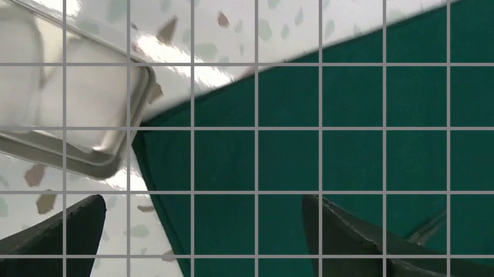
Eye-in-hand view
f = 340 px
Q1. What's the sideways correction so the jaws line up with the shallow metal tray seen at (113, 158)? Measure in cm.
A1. left 7 cm

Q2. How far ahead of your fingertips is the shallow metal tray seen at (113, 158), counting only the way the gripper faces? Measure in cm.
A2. 7 cm

